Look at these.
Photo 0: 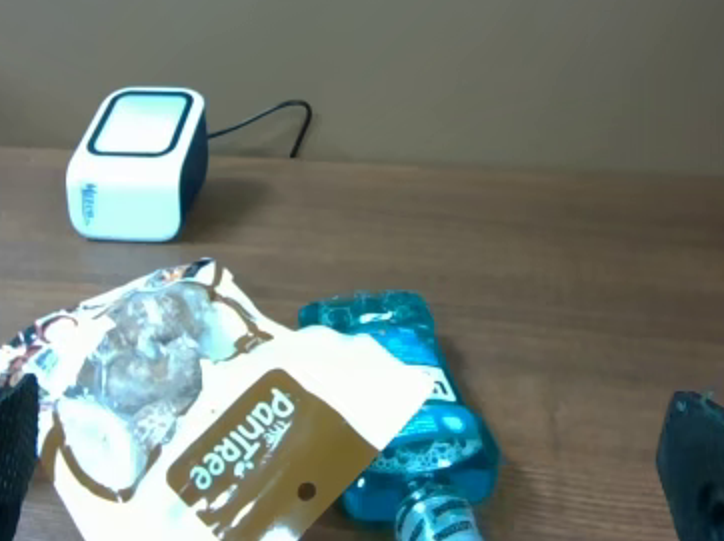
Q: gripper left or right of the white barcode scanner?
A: right
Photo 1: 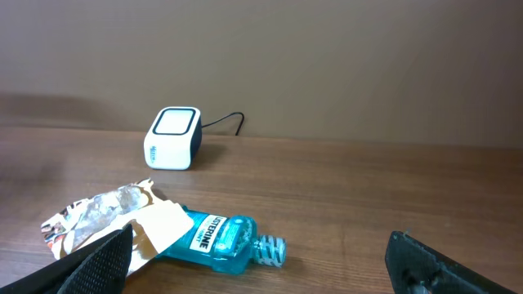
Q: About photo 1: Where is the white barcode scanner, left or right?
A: left
